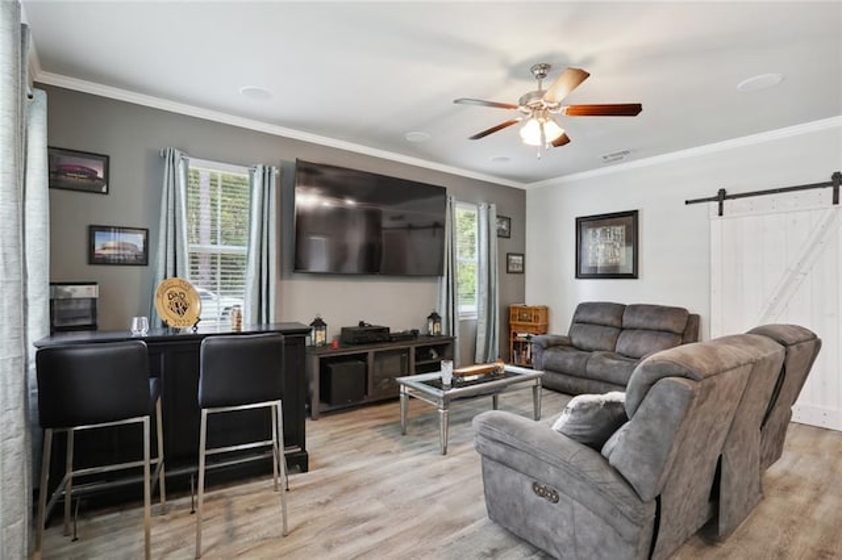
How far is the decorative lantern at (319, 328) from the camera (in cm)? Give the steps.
Edge pixels: (317, 314), (319, 346)
Physical size ≈ 33.0 cm
Size in pixels = √((319 - 317)² + (346 - 314)²) = 32 px
Focal length ≈ 420 px
Depth = focal length · physical size / size in pixels = 420 · 33.0 / 32 = 433.1 cm
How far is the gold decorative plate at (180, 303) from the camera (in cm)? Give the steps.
Edge pixels: (177, 277), (177, 328)
Physical size ≈ 31.9 cm
Size in pixels = 328 - 277 = 51 px
Depth = focal length · physical size / size in pixels = 420 · 31.9 / 51 = 262.7 cm
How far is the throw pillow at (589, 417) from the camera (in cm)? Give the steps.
Edge pixels: (554, 420), (627, 420)
Physical size ≈ 32.4 cm
Size in pixels = 627 - 554 = 73 px
Depth = focal length · physical size / size in pixels = 420 · 32.4 / 73 = 186.4 cm
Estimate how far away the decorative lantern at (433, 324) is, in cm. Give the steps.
Edge pixels: (434, 310), (434, 336)
Physical size ≈ 31.5 cm
Size in pixels = 336 - 310 = 26 px
Depth = focal length · physical size / size in pixels = 420 · 31.5 / 26 = 508.8 cm
